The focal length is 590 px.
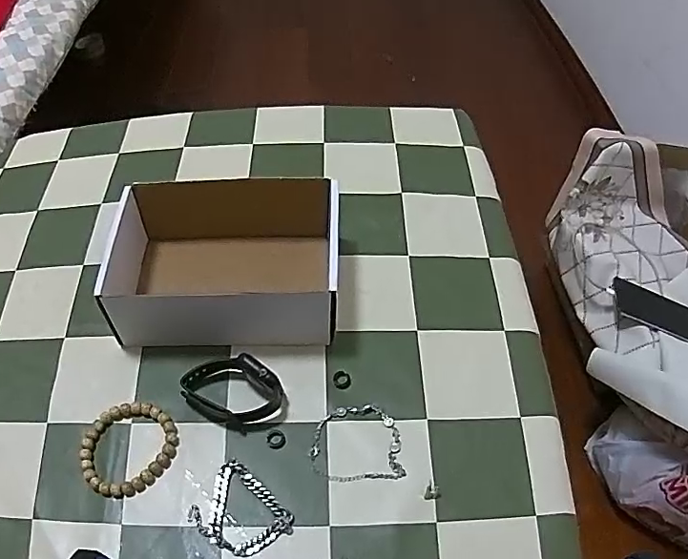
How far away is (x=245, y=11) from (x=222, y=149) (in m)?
1.316

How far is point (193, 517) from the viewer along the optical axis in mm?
373

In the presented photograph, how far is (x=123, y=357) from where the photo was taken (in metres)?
0.450

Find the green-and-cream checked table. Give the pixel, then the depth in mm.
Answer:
(466, 407), 432 mm

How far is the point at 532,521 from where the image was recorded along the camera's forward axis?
0.378 metres

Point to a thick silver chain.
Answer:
(243, 509)

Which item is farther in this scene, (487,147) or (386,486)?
(487,147)

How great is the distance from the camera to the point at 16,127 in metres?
0.712

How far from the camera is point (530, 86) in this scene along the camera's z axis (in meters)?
1.503

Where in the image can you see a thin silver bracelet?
(361, 445)

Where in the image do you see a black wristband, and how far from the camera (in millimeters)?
(234,390), 435 millimeters

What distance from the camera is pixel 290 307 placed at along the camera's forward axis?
41.9 centimetres

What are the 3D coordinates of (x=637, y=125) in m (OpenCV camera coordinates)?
(0.657, -0.378, 1.200)

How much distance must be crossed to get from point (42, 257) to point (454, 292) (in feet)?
1.263

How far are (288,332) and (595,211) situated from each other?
651mm

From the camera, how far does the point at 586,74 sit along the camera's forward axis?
56.52 inches

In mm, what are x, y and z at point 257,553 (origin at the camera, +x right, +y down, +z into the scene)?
(-60, 181, 360)

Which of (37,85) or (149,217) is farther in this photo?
(37,85)

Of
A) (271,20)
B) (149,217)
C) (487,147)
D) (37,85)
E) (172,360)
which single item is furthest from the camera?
(271,20)

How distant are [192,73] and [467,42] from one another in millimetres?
780

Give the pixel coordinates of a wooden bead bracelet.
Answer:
(129, 450)

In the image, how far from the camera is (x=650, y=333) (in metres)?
0.768

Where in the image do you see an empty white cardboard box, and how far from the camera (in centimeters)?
[227, 274], 50.2 centimeters
